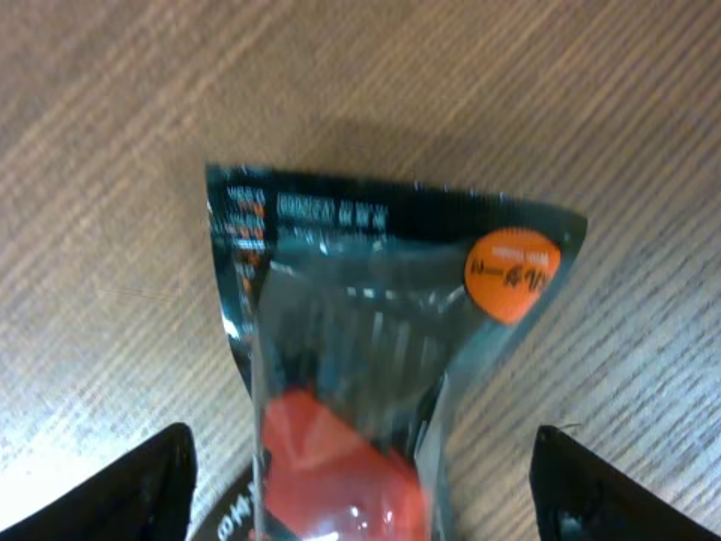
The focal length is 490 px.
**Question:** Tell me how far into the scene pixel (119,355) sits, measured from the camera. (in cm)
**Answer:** 12.2 centimetres or so.

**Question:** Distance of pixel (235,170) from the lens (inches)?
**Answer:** Close to 4.7 inches.

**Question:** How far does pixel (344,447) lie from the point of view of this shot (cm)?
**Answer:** Looks like 10.1 centimetres.

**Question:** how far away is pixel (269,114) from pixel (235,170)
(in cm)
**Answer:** I get 1.6 centimetres.

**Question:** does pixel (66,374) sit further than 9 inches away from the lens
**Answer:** no

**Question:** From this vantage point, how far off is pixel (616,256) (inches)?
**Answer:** It's about 4.6 inches away.

